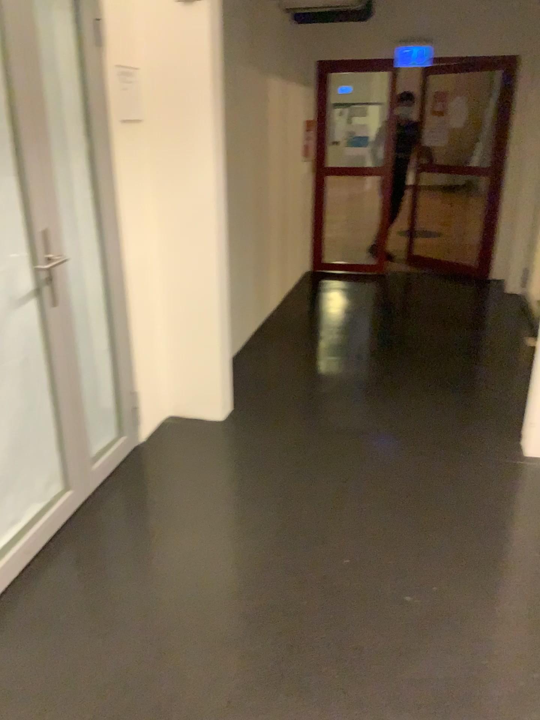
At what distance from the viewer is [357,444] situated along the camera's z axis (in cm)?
296

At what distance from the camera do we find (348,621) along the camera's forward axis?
1915 mm

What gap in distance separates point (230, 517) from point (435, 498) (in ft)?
2.85

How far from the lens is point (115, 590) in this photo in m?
2.05

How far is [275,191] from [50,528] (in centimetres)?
309

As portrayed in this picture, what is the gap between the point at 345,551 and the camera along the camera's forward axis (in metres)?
2.23

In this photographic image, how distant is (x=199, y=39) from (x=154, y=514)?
210cm

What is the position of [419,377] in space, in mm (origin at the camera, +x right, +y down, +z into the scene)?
(949, 156, 3797)

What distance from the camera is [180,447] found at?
295 cm

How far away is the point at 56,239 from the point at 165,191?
80cm

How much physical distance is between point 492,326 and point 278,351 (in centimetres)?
182

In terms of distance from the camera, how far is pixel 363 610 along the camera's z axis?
196 centimetres

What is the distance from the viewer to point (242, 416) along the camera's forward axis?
3.25 m

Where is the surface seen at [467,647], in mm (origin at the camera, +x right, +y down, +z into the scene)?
(599, 891, 1818)

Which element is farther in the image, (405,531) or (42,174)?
(405,531)

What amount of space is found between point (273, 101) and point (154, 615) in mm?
3579

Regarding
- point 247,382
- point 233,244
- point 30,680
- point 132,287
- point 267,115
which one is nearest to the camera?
point 30,680

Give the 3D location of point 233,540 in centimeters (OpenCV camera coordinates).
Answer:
(-13, 72, 229)

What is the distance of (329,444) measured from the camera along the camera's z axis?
2.96 m

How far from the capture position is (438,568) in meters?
2.14

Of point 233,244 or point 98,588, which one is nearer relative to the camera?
point 98,588

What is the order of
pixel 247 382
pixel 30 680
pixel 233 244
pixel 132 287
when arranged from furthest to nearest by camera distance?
1. pixel 247 382
2. pixel 233 244
3. pixel 132 287
4. pixel 30 680
